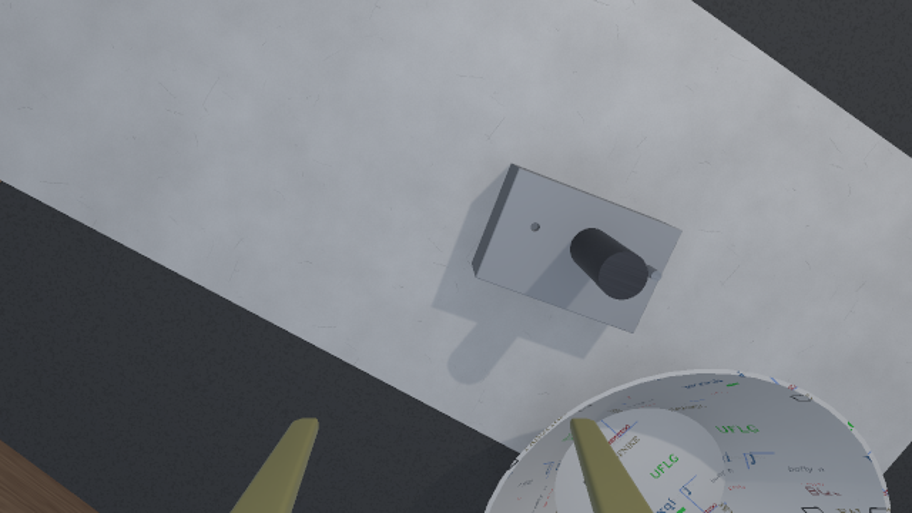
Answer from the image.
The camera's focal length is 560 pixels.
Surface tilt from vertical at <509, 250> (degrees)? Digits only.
90
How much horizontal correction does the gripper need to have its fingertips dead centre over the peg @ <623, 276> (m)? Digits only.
0.083
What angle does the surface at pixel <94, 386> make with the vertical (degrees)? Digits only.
90
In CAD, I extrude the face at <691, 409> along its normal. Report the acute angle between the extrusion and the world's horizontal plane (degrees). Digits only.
41
